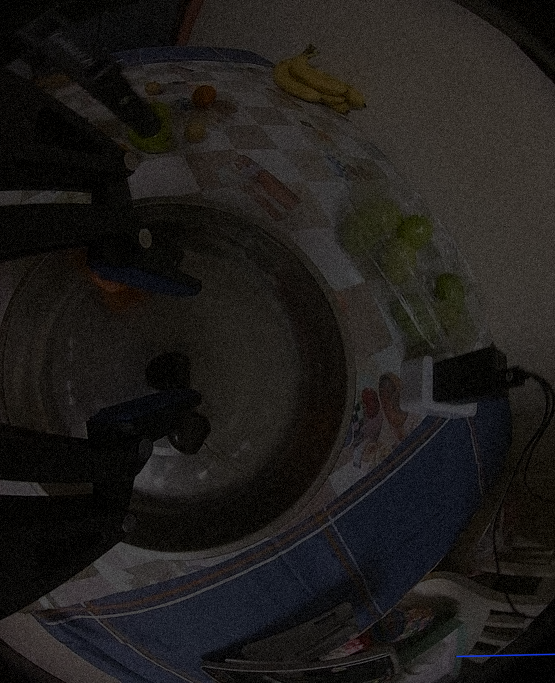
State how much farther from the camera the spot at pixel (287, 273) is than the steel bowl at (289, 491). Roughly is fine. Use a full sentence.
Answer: The distance from the camera to the spot at pixel (287, 273) exceeds that to the steel bowl at (289, 491) by 5 cm.
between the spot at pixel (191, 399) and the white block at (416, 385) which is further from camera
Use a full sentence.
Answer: Between the spot at pixel (191, 399) and the white block at (416, 385), the object deeper in the scene is the white block at (416, 385).
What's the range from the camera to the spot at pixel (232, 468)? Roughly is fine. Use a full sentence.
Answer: The z-distance from the camera to the spot at pixel (232, 468) is 15 cm.
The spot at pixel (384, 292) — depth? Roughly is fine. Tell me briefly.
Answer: The spot at pixel (384, 292) sits 23 cm from the camera.
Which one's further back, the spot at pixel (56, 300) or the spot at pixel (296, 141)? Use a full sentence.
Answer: Measured from the camera, the farther of the spot at pixel (56, 300) and the spot at pixel (296, 141) is the spot at pixel (296, 141).
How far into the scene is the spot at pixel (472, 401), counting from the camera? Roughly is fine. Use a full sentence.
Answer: The camera is separated from the spot at pixel (472, 401) by 16 cm.
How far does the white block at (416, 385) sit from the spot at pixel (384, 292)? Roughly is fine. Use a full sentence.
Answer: Going straight from the spot at pixel (384, 292) to the white block at (416, 385) covers 9 cm.
